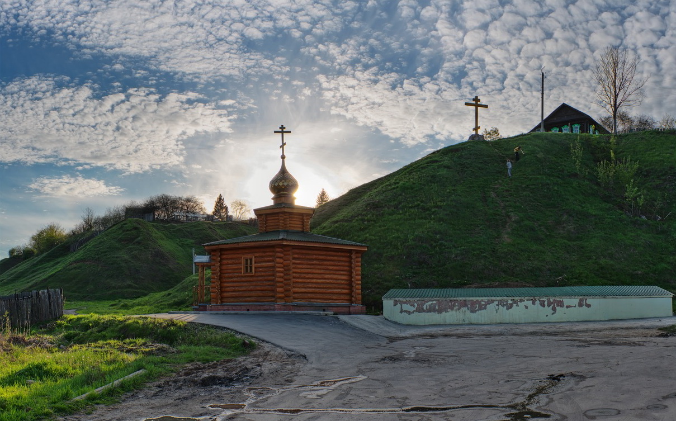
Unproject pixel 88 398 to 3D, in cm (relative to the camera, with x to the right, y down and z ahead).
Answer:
(-412, 312, 873)

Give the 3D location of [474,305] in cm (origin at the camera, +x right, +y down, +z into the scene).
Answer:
(632, 439, 2436)

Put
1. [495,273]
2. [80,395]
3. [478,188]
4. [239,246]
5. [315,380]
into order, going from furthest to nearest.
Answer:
1. [478,188]
2. [495,273]
3. [239,246]
4. [315,380]
5. [80,395]

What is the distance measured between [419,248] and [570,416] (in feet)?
98.8

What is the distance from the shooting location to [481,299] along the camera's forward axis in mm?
24328

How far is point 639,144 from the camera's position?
5675 centimetres

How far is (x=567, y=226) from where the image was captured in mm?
40719

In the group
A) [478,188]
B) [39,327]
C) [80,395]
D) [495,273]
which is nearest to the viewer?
[80,395]

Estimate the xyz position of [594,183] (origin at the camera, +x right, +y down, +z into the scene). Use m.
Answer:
(23.82, -2.50, 49.09)

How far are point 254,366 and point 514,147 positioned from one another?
5217 centimetres

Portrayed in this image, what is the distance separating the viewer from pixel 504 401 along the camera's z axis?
7961 millimetres

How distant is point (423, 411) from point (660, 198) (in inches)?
1820

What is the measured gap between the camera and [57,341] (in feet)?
52.9

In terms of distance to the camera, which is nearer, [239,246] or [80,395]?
[80,395]

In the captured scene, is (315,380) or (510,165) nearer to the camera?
(315,380)

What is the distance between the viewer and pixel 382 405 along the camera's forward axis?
8195mm

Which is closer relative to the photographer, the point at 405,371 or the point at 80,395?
the point at 80,395

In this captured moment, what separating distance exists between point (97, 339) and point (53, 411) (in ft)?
30.6

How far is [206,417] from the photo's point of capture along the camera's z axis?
788 centimetres

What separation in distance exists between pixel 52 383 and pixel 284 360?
5374 millimetres

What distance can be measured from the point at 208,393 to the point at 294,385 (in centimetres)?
161

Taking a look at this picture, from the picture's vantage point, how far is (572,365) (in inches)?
416

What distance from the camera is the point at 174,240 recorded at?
2721 inches
